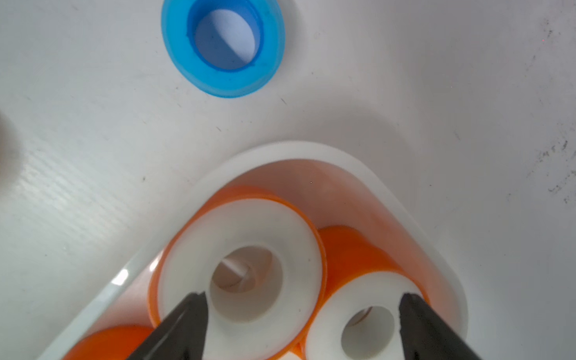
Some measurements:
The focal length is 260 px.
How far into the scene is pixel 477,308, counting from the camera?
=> 9.5 inches
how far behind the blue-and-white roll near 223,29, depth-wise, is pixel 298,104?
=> 0.8 inches
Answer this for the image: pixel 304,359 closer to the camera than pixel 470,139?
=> yes
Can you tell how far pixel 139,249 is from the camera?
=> 5.9 inches
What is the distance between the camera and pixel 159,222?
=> 6.0 inches
